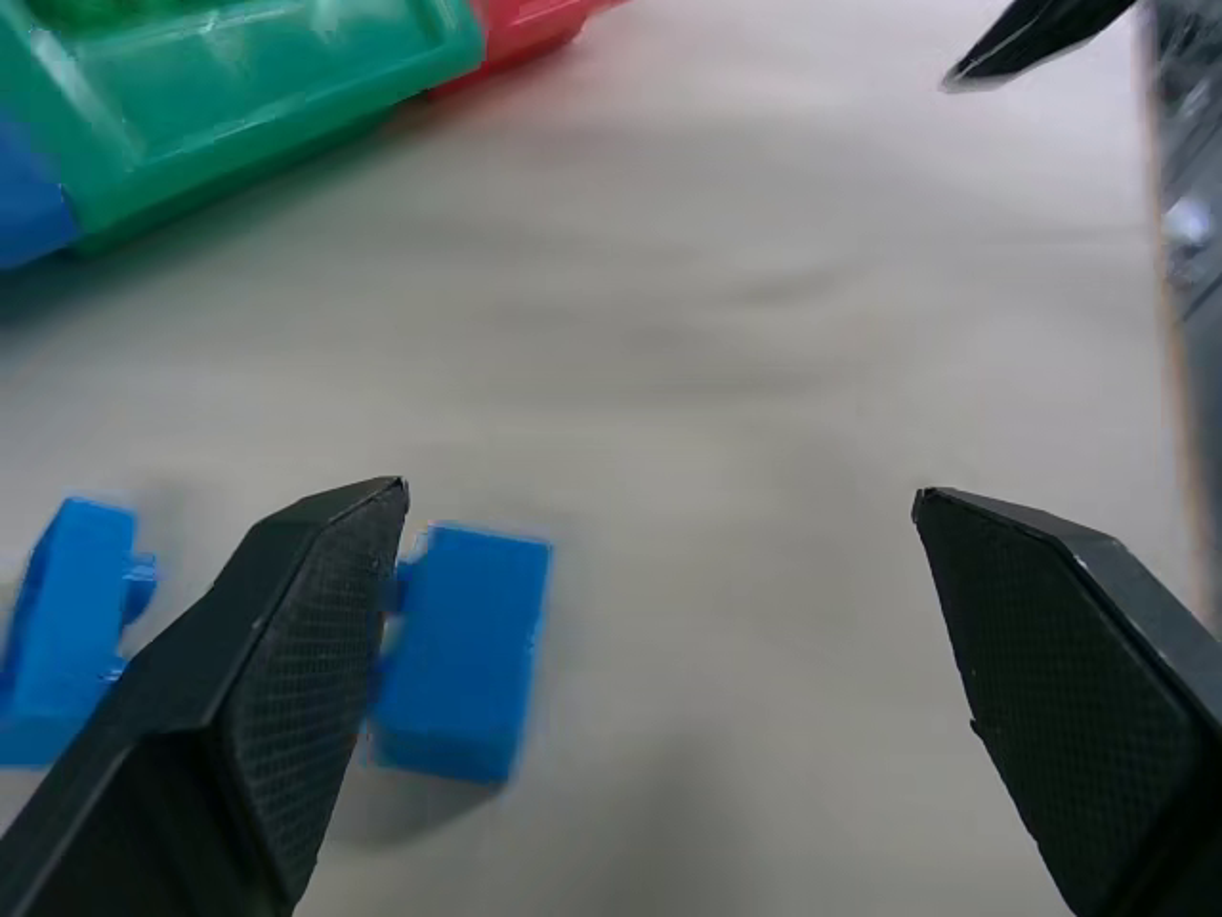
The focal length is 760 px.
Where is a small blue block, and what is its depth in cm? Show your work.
Pixel: (461, 667)
Opposite edges: (438, 773), (483, 533)
Size in pixels = sqrt((483 - 438)^2 + (773 - 533)^2) = 244 px
Real size ≈ 3.5 cm
Depth = focal length * real size / size in pixels = 760 * 3.5 / 244 = 10.9 cm
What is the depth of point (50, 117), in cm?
13.1
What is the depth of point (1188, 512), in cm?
17.1
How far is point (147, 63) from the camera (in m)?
0.144
